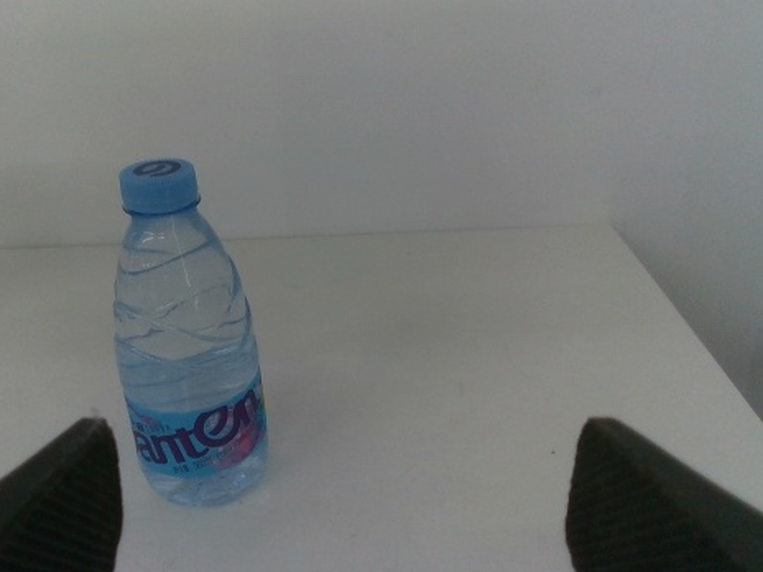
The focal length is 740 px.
Prompt: What is the remaining forward travel for the fingers to reach the bottle at [186, 349] (cm)? No need to be exact. Say it as you would aloud.
Response: Nineteen centimetres.

Prompt: Compared with the jaws, is the bottle at [186, 349] on the left or the right?
Response: Left.

